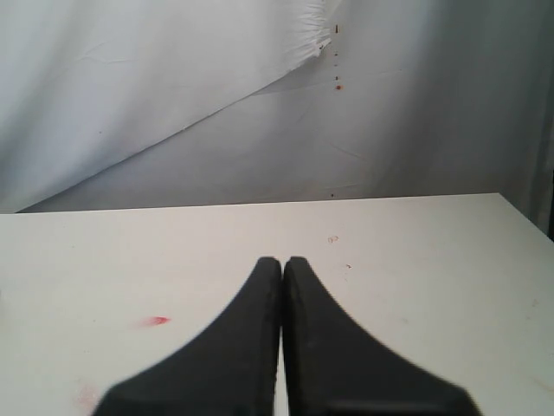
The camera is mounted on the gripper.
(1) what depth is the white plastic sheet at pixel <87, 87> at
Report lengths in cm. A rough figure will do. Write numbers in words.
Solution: Eighty-six centimetres.
